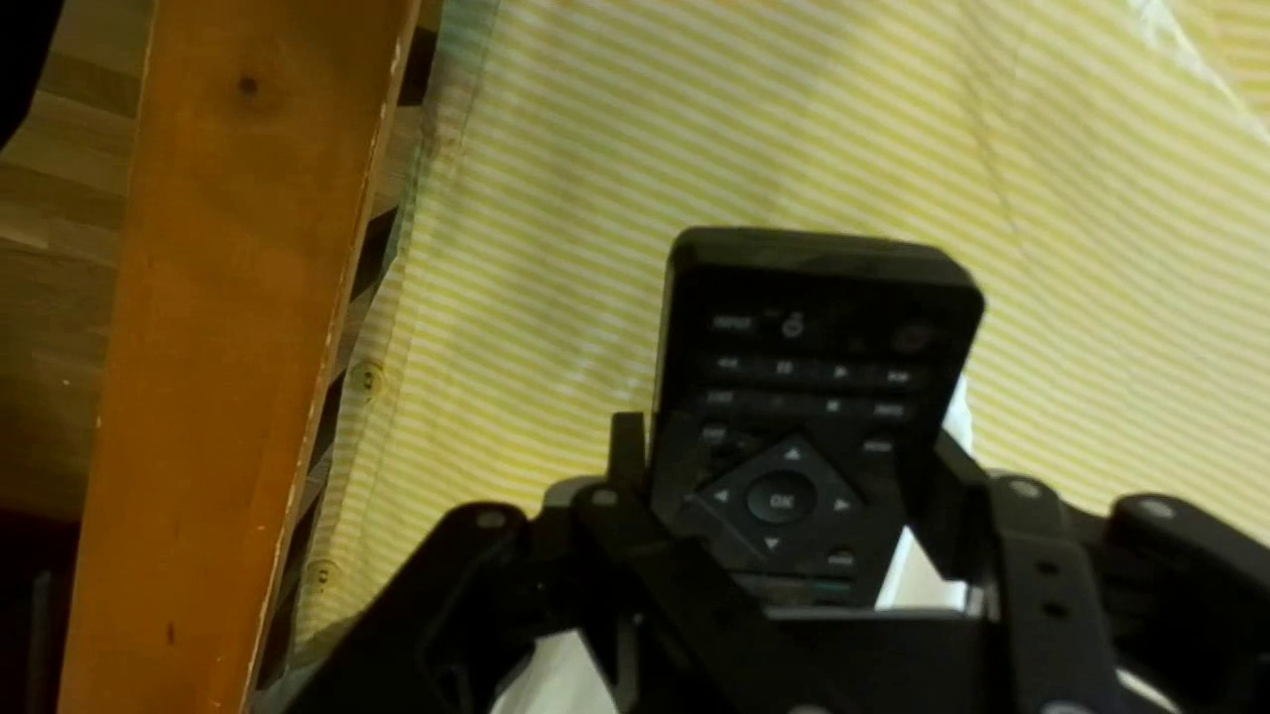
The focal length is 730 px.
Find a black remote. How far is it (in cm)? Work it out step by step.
Location: (822, 323)
Opposite edges: (655, 404), (938, 432)
Size in pixels = √((938 - 655)² + (432 - 404)²) = 284 px
Physical size ≈ 5.5 cm
Depth = focal length · physical size / size in pixels = 730 · 5.5 / 284 = 14.1 cm
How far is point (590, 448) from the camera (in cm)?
36.2
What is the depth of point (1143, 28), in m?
0.290
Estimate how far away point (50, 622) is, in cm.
120.9
